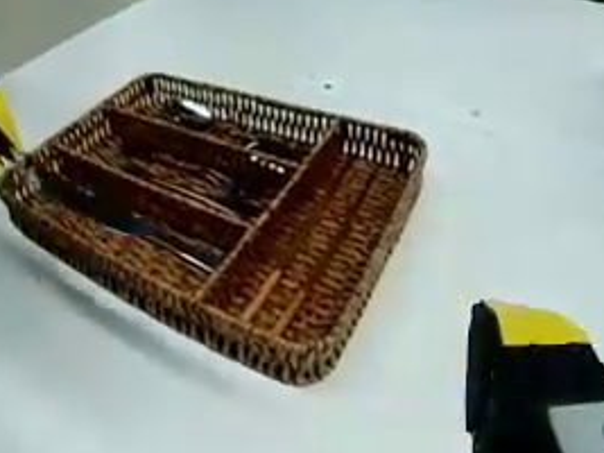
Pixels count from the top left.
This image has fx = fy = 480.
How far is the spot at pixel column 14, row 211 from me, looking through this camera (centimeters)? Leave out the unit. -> 39.2
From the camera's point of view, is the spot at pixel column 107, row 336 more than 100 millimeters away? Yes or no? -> yes
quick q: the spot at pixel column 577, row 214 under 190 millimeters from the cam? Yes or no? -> no
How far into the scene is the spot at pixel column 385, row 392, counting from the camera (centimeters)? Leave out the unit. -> 32.4
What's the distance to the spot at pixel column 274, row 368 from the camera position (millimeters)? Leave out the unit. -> 318
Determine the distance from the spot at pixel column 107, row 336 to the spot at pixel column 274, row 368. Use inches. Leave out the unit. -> 5.3
